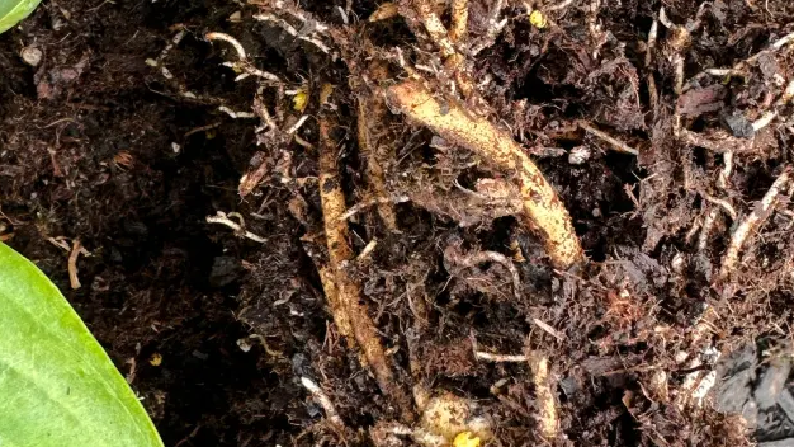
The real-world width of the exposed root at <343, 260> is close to 0.008 meters.
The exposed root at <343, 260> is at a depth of 0.409 meters.
